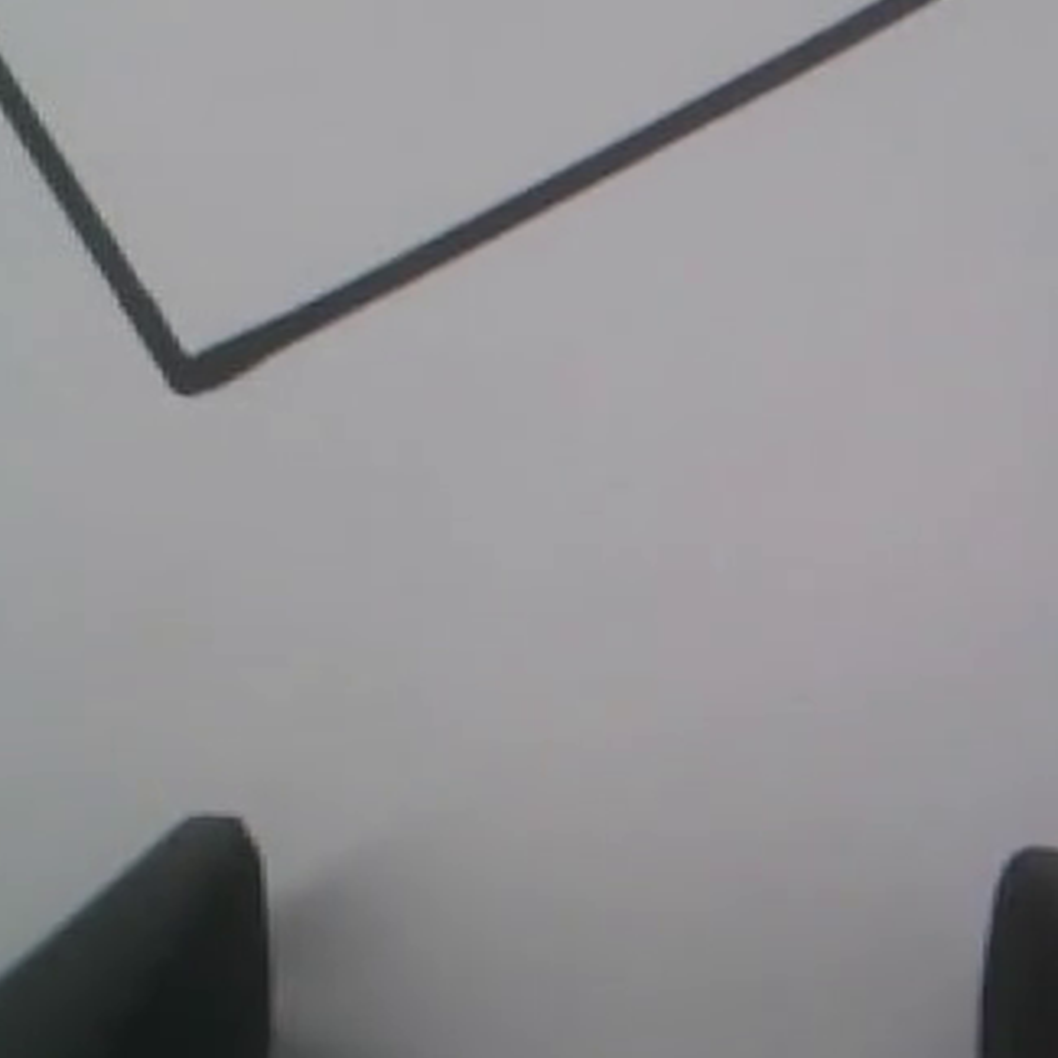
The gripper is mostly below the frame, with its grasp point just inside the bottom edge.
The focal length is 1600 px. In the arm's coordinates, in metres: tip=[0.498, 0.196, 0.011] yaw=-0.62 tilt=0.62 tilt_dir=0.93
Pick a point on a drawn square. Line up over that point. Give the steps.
Drawn square: pixel (284, 102)
Spot straight below the gripper: (637, 1032)
Offset right in the picture ≈ -0.037 m
Offset up in the picture ≈ 0.090 m
Picture right, in the arm's axes = (cos(yaw), sin(yaw)) = (cos(-0.62), sin(-0.62)) = (0.814, -0.581)
Picture up, in the arm's axes = (-sin(yaw), cos(yaw)) = (0.581, 0.814)
Move = offset right × picture right + offset up × picture up = -0.037 × (0.814, -0.581) + 0.090 × (0.581, 0.814) = (0.022, 0.095) m
Target = tip + move = (0.498, 0.196) + (0.022, 0.095) = (0.520, 0.291) m
Length of the move = √(0.022² + 0.095²) = 0.098 m
Lined up to begin with (within 0.02 m)? 0.098 ≥ 0.02, so no
